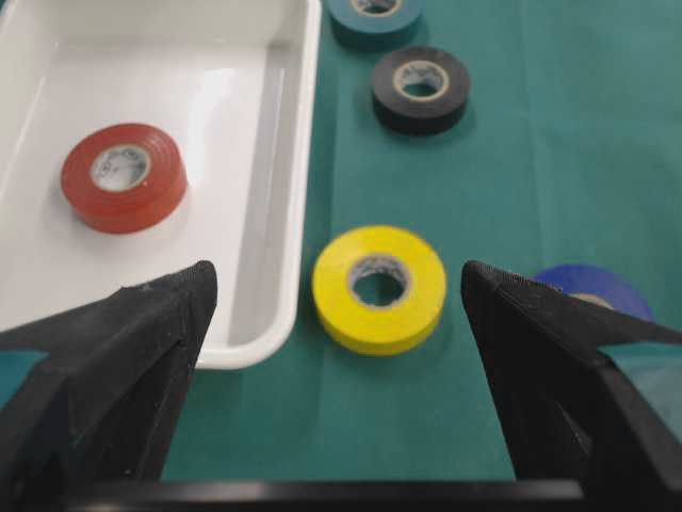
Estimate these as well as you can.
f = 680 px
- Is the spot at pixel x=628, y=446 nearer to the camera than the spot at pixel x=441, y=238, or the other way round?
Options: the spot at pixel x=441, y=238 | the spot at pixel x=628, y=446
- the spot at pixel x=628, y=446
- For this image, determine the depth of the spot at pixel x=124, y=470.
Options: 12.3 centimeters | 18.3 centimeters
- 12.3 centimeters
- Which is further into the scene, the spot at pixel x=666, y=224 or the spot at pixel x=31, y=53?
Options: the spot at pixel x=666, y=224 | the spot at pixel x=31, y=53
- the spot at pixel x=31, y=53
- Distance of the spot at pixel x=163, y=120 from the lens?
Options: 211.6 centimeters | 47.1 centimeters | 448.2 centimeters | 99.8 centimeters
- 47.1 centimeters
